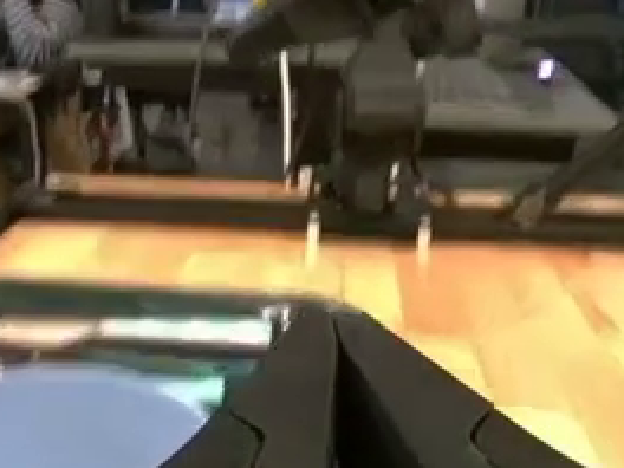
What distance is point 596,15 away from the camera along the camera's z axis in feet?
12.265

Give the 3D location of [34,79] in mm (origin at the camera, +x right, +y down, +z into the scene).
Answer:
(-744, -414, 1972)

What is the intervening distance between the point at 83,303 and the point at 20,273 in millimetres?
115

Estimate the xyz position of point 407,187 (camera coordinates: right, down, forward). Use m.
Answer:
(0.095, -0.048, 0.796)

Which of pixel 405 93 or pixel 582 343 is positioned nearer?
pixel 582 343

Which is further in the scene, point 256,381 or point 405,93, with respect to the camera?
point 405,93

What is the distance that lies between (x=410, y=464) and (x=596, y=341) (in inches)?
22.26

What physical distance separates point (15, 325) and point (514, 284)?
1.365ft

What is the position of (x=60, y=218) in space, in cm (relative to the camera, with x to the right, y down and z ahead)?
(-26.9, -1.6, 79.4)

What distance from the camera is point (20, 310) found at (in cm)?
57.3

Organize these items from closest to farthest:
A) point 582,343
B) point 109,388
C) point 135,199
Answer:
point 109,388 < point 582,343 < point 135,199

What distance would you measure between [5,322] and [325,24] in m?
0.326

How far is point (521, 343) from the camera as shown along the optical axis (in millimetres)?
581

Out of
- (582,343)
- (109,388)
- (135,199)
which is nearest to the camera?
(109,388)

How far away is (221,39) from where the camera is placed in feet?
3.734

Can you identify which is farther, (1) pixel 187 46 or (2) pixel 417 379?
(1) pixel 187 46

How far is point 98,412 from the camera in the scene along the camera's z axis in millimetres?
334

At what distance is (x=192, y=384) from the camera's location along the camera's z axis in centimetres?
48.4

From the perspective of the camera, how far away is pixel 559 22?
147.57 inches

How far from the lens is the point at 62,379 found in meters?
0.337

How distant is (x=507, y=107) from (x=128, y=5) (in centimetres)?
59.0

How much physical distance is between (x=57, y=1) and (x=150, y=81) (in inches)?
48.24

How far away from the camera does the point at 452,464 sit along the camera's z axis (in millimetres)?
65
